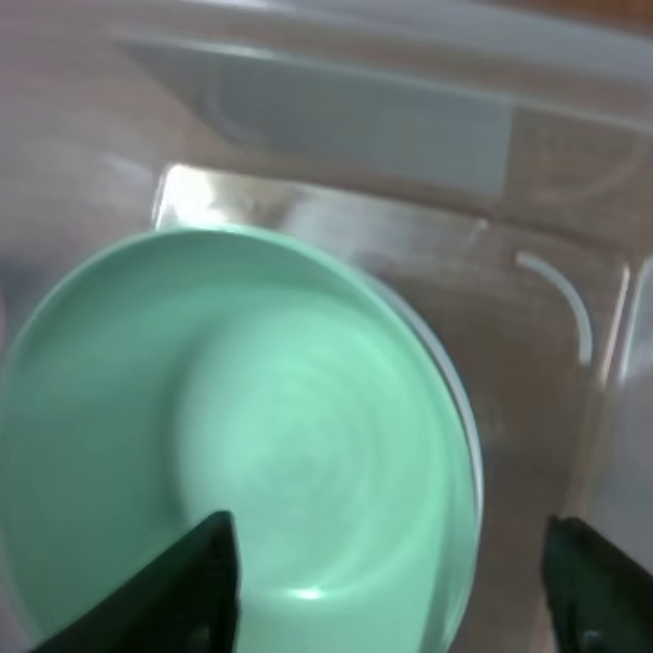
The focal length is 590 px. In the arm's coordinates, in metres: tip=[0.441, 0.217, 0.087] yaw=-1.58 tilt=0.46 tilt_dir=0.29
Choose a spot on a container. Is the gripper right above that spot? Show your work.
Container: pixel (606, 193)
Going straight down, the gripper lands at: (440, 456)
Offset right in the picture ≈ 0.048 m
Offset up in the picture ≈ 0.076 m
Picture right, in the arm's axes = (cos(yaw), sin(yaw)) = (cos(-1.58), sin(-1.58)) = (-0.009, -1.000)
Picture up, in the arm's axes = (-sin(yaw), cos(yaw)) = (1.000, -0.009)
Move = offset right · picture right + offset up · picture up = 0.048 · (-0.009, -1.000) + 0.076 · (1.000, -0.009) = (0.076, -0.049) m
New position = tip + move = (0.441, 0.217) + (0.076, -0.049) = (0.517, 0.168) m
Distance to move = √(0.076² + (-0.049)²) = 0.090 m
Lined up (within 0.02 m)? 0.090 ≥ 0.02, so no
